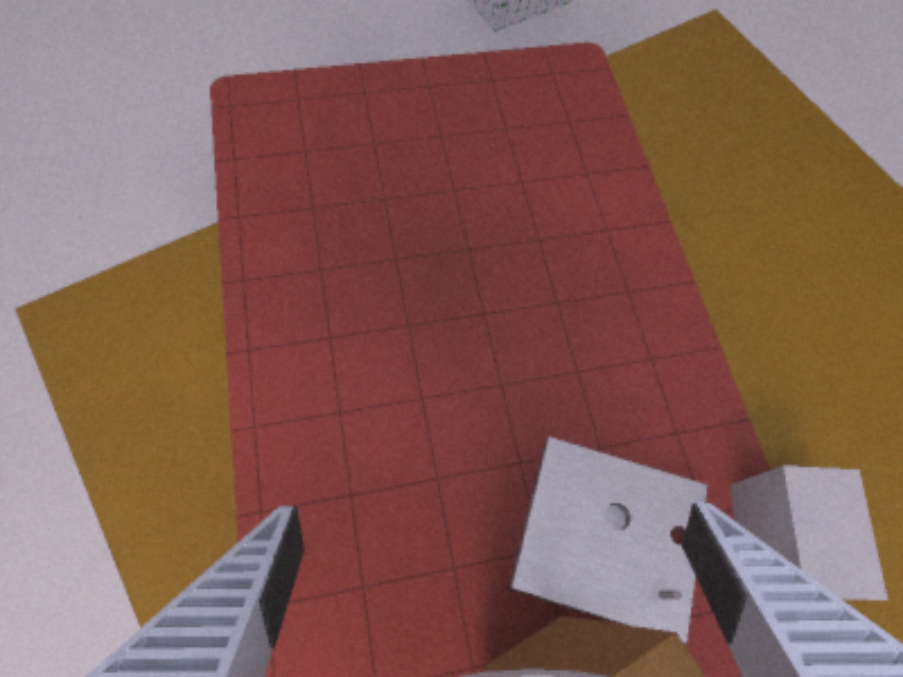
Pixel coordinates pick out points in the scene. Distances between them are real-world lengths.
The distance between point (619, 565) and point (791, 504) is 91 millimeters.
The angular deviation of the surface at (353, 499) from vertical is 90 degrees.
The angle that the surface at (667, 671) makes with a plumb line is 90 degrees.
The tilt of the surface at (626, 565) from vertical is 90 degrees.
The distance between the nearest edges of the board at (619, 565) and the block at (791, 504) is 20 millimeters.
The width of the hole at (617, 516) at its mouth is 15 millimeters.
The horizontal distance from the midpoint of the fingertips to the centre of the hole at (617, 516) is 92 millimeters.
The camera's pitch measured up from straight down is 25 degrees.
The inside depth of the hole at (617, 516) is 9 millimeters.
